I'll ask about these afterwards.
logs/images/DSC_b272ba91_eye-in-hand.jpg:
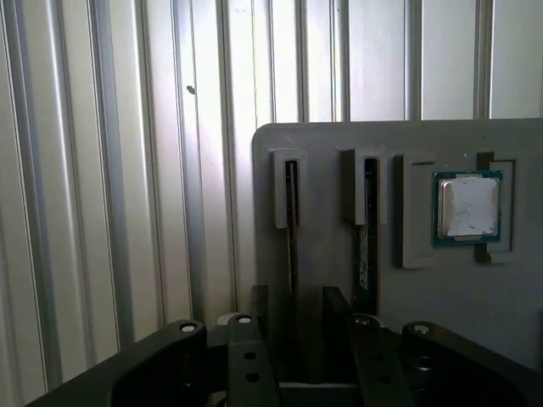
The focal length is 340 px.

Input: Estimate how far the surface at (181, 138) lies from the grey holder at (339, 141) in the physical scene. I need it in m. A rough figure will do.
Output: 0.08 metres
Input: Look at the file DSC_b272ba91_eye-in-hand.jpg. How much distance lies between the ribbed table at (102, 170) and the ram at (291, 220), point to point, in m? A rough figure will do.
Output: 0.10 metres
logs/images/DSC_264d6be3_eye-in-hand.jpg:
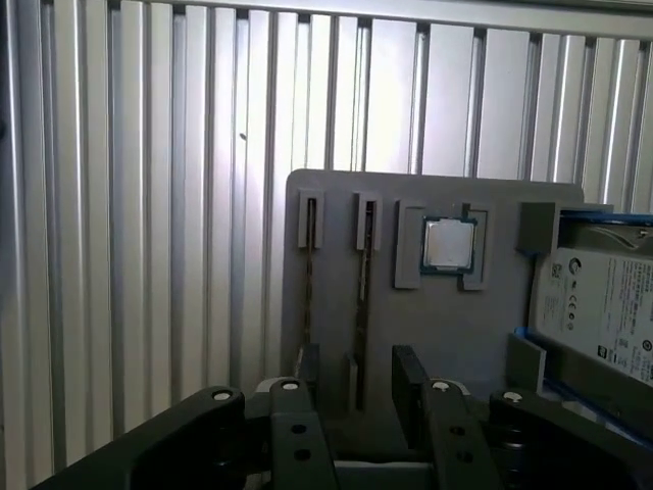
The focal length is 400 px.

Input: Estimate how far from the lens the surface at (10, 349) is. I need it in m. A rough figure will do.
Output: 0.27 metres
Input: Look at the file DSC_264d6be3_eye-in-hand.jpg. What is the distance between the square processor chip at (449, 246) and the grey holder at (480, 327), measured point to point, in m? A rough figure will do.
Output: 0.07 metres
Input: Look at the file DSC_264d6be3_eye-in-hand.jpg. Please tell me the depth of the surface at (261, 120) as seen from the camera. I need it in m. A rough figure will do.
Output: 0.27 metres
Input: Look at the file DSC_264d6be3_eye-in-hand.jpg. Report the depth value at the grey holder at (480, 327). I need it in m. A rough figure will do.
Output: 0.28 metres
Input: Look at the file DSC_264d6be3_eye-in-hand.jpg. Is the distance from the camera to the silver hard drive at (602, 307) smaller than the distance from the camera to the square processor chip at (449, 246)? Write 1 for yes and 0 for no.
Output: 1
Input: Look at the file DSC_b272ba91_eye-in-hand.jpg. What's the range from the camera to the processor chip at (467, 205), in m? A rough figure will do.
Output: 0.17 metres
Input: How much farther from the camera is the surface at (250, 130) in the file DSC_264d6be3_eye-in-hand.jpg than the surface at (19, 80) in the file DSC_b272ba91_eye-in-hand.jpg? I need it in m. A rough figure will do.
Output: 0.10 metres
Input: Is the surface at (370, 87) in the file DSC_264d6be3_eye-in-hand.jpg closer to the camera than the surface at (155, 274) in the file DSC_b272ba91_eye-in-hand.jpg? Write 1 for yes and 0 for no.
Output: 0
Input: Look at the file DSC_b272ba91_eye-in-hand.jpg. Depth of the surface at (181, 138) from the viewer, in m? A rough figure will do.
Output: 0.17 metres
